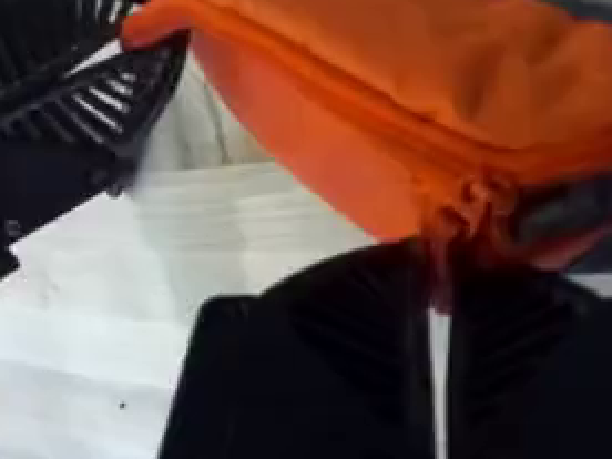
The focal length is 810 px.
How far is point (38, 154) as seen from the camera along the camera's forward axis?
293 mm

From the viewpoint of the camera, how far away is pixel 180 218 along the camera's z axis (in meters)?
0.473

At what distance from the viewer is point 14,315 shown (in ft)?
2.141

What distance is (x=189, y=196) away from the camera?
46.1 cm

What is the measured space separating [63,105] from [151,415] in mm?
299

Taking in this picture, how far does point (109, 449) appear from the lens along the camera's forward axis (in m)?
0.597

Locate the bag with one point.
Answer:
(440, 92)

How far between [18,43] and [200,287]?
210mm

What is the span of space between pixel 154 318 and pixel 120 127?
23.5cm

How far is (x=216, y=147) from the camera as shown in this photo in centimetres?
43.5

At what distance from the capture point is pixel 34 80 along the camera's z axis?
0.964ft

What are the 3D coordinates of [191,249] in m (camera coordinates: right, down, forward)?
(-0.063, 0.011, 0.471)

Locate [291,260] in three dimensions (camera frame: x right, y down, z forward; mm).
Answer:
(-6, 15, 413)

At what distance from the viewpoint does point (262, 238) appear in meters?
0.426

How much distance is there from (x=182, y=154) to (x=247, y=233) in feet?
0.200
